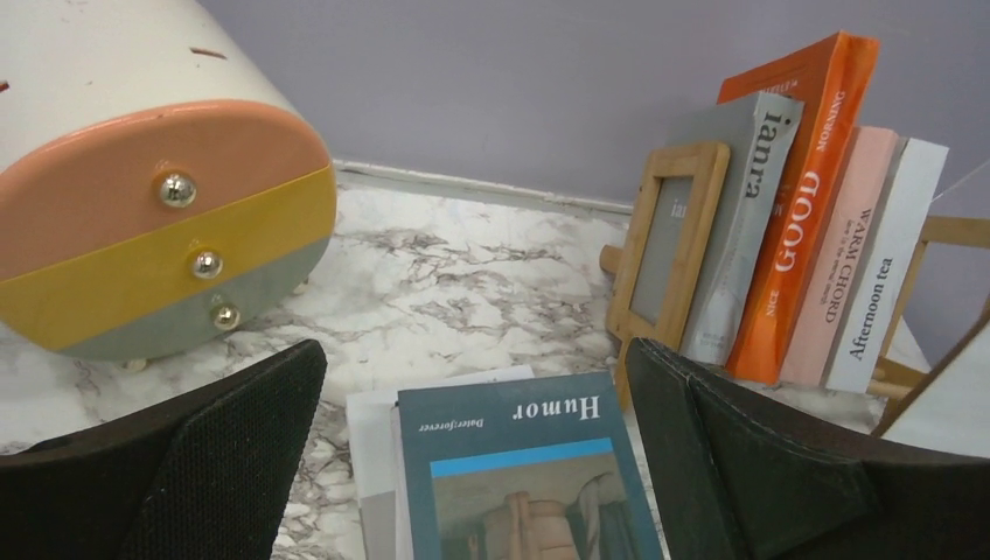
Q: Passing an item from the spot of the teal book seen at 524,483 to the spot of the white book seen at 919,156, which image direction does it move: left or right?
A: right
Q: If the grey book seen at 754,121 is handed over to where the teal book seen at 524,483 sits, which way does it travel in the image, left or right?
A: left
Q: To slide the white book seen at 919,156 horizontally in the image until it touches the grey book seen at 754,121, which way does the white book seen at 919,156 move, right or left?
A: left
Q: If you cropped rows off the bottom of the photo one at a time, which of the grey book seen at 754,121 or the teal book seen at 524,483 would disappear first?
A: the teal book
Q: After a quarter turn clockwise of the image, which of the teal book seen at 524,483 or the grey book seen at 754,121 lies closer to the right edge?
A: the grey book
